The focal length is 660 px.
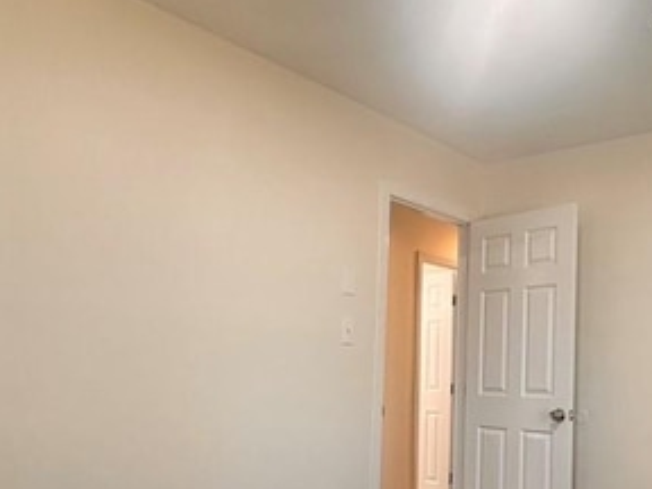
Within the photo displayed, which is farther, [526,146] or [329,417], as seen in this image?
[526,146]

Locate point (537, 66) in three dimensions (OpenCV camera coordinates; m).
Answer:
(0.93, -0.77, 2.92)

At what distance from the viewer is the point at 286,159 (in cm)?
327

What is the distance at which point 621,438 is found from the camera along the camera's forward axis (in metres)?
3.30

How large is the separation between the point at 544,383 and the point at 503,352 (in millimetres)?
349

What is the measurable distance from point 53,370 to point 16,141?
0.76 metres

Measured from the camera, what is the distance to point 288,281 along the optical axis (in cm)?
318

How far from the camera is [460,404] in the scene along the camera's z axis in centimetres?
398

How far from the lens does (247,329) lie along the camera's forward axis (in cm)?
301

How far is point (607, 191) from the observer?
3.65 metres

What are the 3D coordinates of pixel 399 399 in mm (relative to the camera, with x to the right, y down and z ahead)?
(562, 1184, 4936)

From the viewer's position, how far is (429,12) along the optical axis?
8.60 feet

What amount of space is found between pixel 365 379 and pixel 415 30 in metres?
1.65

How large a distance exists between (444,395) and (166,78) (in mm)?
3556

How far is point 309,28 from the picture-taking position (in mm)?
2895

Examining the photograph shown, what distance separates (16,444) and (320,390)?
1.29 m

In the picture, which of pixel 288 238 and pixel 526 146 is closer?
pixel 288 238

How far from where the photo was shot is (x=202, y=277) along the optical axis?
291 cm

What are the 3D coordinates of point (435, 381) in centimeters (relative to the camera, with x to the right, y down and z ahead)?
(95, 118, 555)

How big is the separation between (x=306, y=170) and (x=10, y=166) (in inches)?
49.4

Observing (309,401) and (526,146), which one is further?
(526,146)
